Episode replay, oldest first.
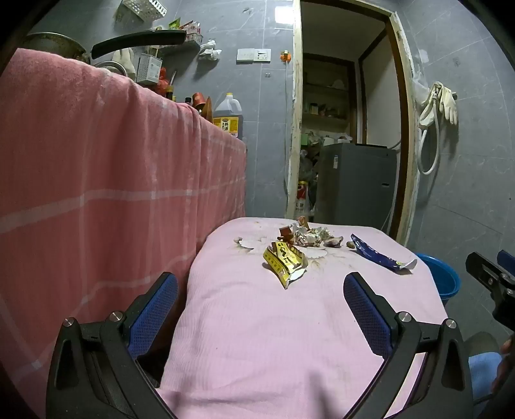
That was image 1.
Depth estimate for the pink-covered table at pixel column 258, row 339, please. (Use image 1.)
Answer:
17.4 centimetres.
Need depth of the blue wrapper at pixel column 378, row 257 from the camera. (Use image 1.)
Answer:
31.5 centimetres.
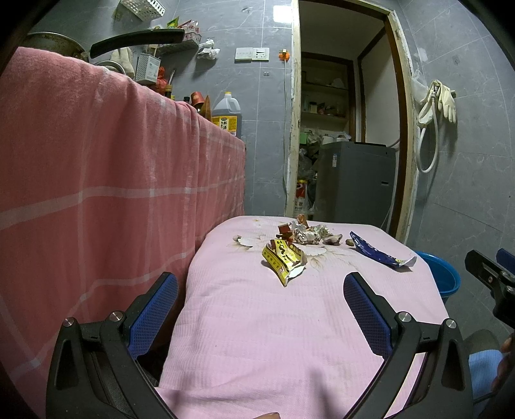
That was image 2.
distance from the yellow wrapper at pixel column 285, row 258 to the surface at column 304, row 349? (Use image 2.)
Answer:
15.4 centimetres.
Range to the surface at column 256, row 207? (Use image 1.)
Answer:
96.0 centimetres.
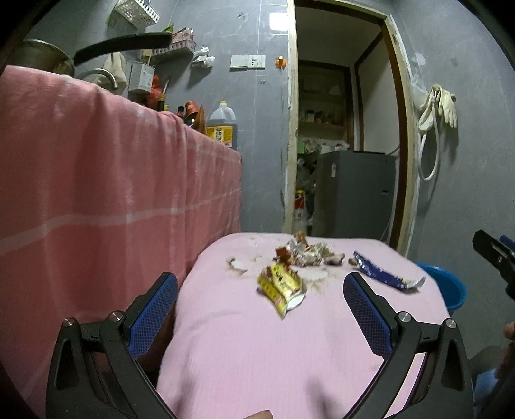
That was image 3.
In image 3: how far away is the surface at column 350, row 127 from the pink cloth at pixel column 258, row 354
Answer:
229.8 centimetres.
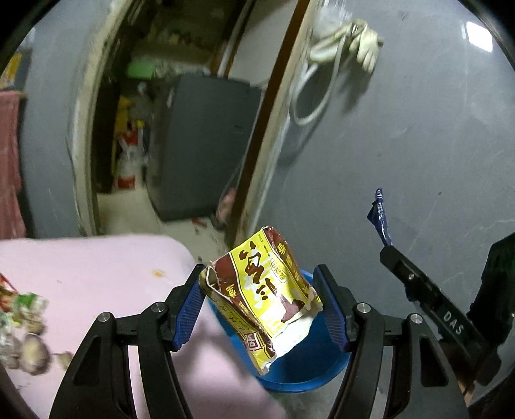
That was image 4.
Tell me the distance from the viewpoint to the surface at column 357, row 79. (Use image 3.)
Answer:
163.4 centimetres.
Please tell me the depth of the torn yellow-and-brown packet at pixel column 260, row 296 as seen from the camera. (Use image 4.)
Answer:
9.7 centimetres.
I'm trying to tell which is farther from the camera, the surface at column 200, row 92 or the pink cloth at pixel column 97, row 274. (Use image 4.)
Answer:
The surface at column 200, row 92.
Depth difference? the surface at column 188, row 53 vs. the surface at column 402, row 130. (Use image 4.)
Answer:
78.6 centimetres.
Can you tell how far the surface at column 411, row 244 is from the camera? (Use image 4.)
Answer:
46.9 centimetres.
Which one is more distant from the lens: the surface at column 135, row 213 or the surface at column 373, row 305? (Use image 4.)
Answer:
The surface at column 135, row 213.
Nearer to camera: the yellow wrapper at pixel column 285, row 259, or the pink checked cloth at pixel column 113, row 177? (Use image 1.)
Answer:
The pink checked cloth.
